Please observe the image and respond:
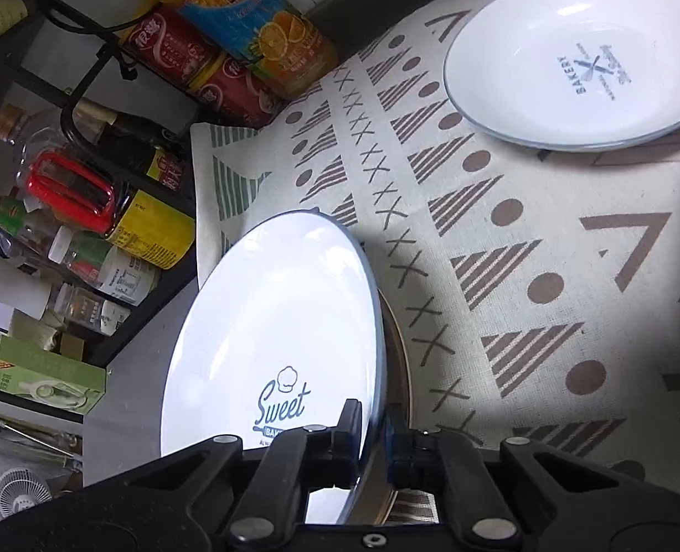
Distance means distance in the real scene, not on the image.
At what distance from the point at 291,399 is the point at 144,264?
0.311 metres

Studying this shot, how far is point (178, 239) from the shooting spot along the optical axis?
36.4 centimetres

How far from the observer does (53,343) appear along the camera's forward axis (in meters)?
0.499

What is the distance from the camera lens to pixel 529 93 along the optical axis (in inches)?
8.66

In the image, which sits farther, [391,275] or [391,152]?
[391,152]

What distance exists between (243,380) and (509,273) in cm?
16.3

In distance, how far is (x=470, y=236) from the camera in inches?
8.30

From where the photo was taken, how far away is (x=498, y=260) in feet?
0.641

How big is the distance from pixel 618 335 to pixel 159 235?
358 millimetres

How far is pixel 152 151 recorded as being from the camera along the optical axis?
0.350 meters

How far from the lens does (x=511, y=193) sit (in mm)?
204

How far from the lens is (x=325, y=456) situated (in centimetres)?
9.5

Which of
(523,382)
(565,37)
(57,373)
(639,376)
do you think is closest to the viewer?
(639,376)

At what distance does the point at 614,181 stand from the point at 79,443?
5.358 feet

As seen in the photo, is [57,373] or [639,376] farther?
[57,373]

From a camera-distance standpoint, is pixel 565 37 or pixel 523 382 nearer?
pixel 523 382

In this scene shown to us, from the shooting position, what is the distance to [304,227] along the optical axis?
0.698ft

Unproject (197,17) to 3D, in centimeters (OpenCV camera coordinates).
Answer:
(-13.7, -24.5, 31.6)

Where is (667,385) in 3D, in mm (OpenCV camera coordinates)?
(131, 41, 122)

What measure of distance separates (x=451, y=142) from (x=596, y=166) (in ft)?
0.317

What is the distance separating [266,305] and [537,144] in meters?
0.175

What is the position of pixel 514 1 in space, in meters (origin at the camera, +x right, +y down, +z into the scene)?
(0.118, -0.201, 0.227)

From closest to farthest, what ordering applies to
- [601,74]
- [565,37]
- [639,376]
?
[639,376]
[601,74]
[565,37]
